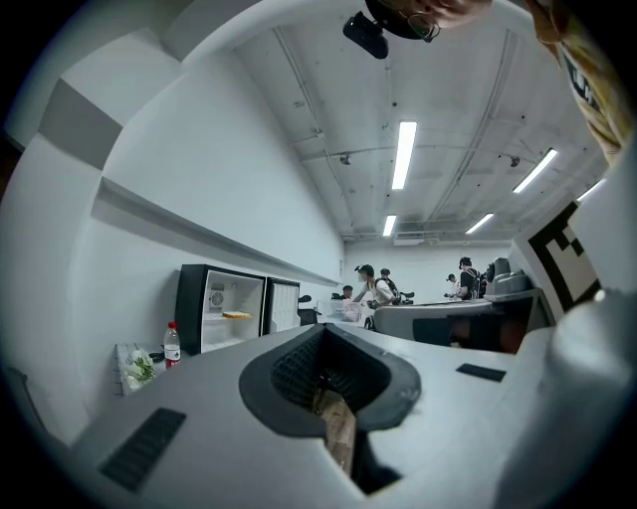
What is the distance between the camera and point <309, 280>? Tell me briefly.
Roughly 2565 mm from the viewpoint.

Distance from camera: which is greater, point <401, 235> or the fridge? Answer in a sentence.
Point <401, 235> is the farther one.

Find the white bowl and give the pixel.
I can't tell, because I don't see any white bowl.

